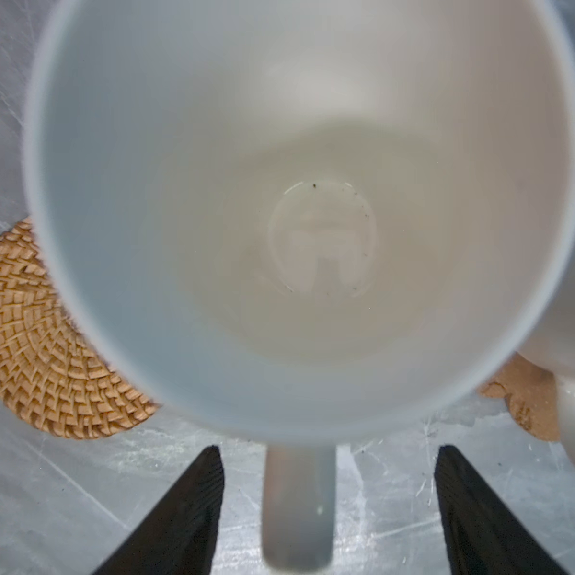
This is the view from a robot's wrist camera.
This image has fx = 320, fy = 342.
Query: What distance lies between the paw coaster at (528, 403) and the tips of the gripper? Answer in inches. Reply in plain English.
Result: Straight-line range from the fingertips to the paw coaster at (528, 403): 4in.
